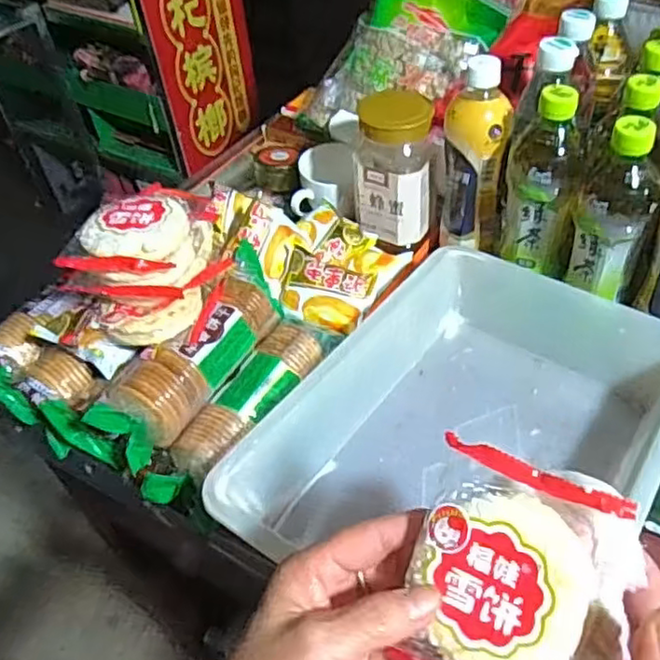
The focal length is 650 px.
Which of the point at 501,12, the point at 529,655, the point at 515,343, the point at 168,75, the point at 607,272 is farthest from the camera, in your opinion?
the point at 168,75

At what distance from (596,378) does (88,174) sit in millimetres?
1742

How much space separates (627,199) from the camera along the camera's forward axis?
483 mm

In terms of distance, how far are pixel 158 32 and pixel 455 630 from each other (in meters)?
1.517

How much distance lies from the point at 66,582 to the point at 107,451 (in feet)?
3.184

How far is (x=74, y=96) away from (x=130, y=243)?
57.73 inches

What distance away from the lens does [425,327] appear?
1.951ft

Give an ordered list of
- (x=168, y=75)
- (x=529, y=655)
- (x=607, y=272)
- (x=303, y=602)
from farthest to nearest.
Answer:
(x=168, y=75) > (x=607, y=272) > (x=303, y=602) > (x=529, y=655)

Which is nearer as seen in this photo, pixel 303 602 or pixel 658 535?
pixel 303 602

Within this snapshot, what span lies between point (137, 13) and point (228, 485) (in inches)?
52.43

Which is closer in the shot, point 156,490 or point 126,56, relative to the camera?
point 156,490

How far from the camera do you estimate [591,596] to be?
0.257 m

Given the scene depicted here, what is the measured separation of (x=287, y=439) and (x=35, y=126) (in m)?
1.959

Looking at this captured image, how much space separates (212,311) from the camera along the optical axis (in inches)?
20.66

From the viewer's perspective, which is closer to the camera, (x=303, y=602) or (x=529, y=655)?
(x=529, y=655)

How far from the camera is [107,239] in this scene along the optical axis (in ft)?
1.610

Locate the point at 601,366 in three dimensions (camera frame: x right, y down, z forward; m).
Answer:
(0.238, 0.032, 0.550)

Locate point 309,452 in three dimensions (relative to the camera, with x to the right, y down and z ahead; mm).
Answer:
(-15, 94, 508)

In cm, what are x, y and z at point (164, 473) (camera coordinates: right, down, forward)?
(-12.2, 10.6, 49.9)

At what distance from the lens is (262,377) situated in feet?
1.736

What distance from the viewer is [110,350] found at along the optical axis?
1.740ft

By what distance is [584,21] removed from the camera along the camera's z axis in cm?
58.0

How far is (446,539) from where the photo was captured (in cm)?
28.0
